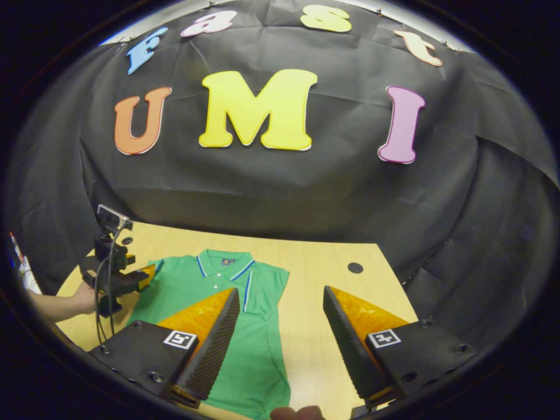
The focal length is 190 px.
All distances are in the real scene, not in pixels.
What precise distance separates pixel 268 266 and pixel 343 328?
1.536 feet

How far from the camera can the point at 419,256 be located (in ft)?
2.279

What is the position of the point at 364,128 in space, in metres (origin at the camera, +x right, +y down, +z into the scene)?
(0.263, -0.289, 0.490)

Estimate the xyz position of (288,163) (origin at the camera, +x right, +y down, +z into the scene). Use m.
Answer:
(0.026, -0.161, 0.558)

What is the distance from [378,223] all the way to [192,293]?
0.679m

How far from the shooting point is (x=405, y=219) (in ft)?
2.040

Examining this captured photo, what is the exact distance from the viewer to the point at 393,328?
6.3cm

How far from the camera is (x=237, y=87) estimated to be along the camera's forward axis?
45.5 cm

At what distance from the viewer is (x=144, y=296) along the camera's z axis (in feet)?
1.133

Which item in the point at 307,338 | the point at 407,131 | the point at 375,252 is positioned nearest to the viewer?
the point at 307,338

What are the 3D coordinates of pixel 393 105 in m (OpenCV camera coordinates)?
(0.364, -0.386, 0.431)

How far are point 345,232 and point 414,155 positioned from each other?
42.4 cm

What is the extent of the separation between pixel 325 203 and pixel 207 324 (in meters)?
0.578

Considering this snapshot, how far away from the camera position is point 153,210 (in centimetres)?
65.0

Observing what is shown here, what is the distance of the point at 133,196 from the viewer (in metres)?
0.615

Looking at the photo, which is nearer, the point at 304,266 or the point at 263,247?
the point at 304,266

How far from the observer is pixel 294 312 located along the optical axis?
0.384 metres

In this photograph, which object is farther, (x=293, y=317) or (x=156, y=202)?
(x=156, y=202)

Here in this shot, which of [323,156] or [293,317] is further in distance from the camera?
[323,156]

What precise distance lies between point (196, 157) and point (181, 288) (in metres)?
0.457

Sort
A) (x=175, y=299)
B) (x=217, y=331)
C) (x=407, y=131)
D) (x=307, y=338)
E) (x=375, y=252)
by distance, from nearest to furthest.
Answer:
1. (x=217, y=331)
2. (x=307, y=338)
3. (x=175, y=299)
4. (x=407, y=131)
5. (x=375, y=252)

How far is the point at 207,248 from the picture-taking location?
23.37 inches

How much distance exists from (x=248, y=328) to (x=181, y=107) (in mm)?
744
